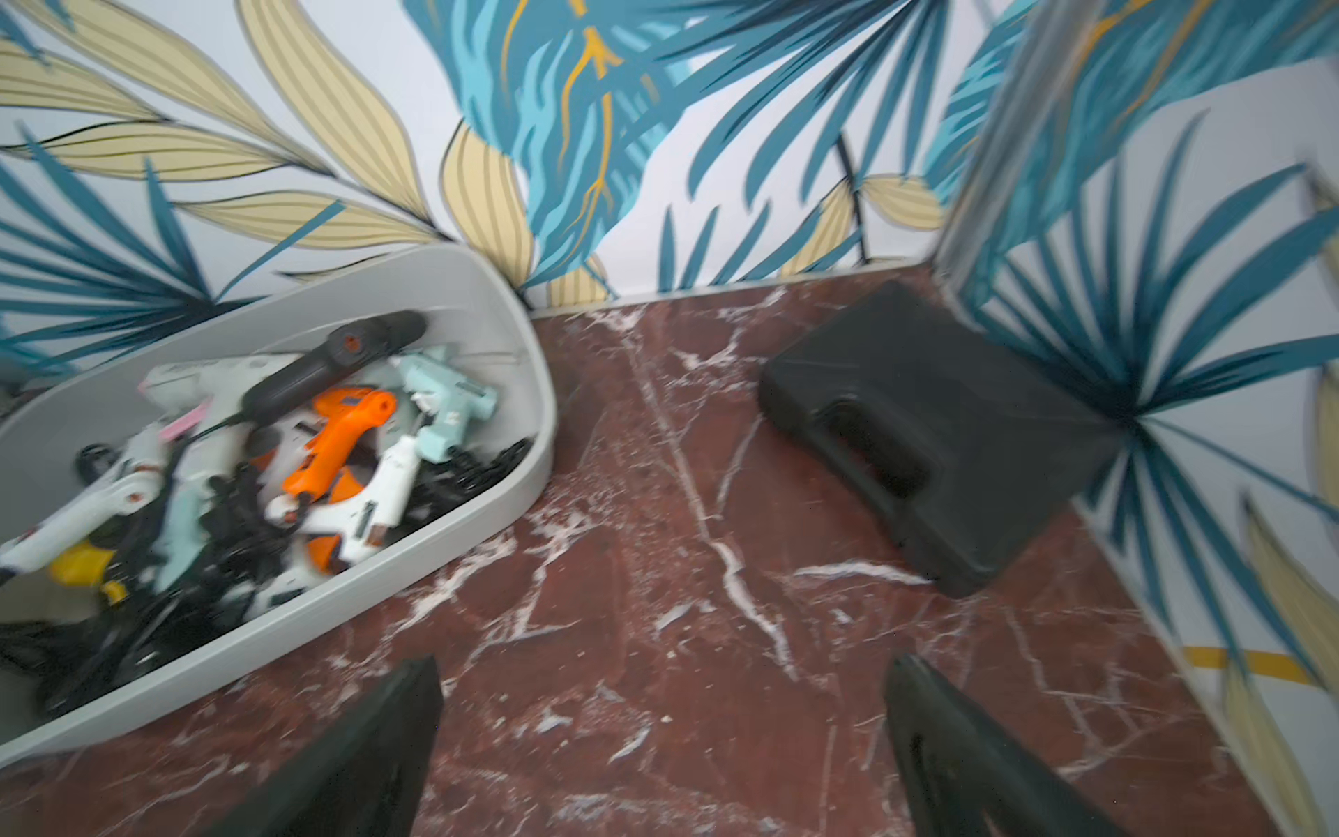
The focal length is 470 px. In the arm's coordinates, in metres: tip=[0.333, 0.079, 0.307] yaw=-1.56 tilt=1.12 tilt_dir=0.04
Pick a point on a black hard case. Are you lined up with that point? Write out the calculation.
Black hard case: at (935, 434)
Going straight down, the gripper lands at: (687, 766)
Error right in the picture ≈ 0.208 m
Error up in the picture ≈ 0.202 m
Picture right, in the arm's axes = (cos(yaw), sin(yaw)) = (cos(-1.56), sin(-1.56)) = (0.011, -1.000)
Picture up, in the arm's axes = (-sin(yaw), cos(yaw)) = (1.000, 0.011)
Move = error right * picture right + error up * picture up = 0.208 * (0.011, -1.000) + 0.202 * (1.000, 0.011) = (0.204, -0.206) m
Target = tip + move = (0.333, 0.079) + (0.204, -0.206) = (0.537, -0.127) m
Length of the move = sqrt(0.204^2 + (-0.206)^2) = 0.290 m
Lined up (within 0.02 m)? 0.290 >= 0.02, so no
